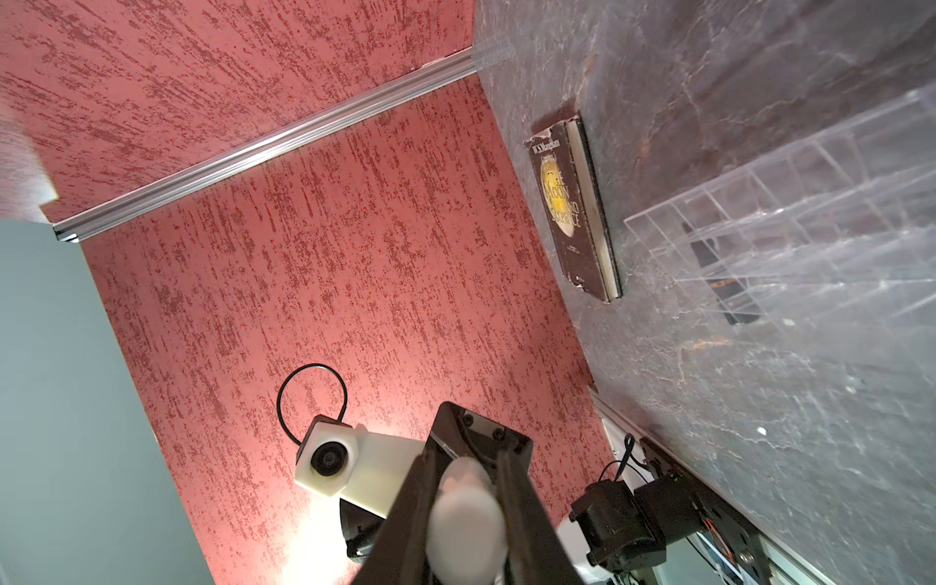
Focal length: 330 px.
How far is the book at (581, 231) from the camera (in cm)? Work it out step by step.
Physical size: about 21.7 cm
Endpoints: (551, 126), (602, 301)
Apparent size = sqrt((602 - 551)^2 + (301 - 126)^2) = 182 px
Depth = focal length * physical size / apparent size = 330 * 21.7 / 182 = 39.3 cm
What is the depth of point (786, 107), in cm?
17.2
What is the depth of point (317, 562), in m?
0.722
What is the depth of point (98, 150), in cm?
54.8
